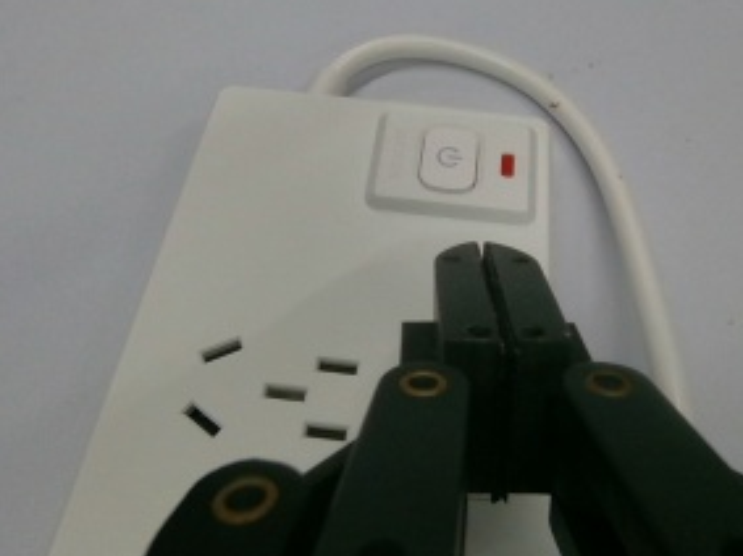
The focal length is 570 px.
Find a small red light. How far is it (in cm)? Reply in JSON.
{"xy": [505, 158], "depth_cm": 13.6}
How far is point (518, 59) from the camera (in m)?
0.188
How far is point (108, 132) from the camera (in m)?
0.169
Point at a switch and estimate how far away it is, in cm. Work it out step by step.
Location: (447, 163)
Edge pixels: (421, 158), (476, 158)
Apparent size = 476 - 421 = 55 px
Physical size ≈ 1.3 cm
Depth = focal length × physical size / apparent size = 570 × 1.3 / 55 = 13.5 cm
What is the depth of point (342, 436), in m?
0.108
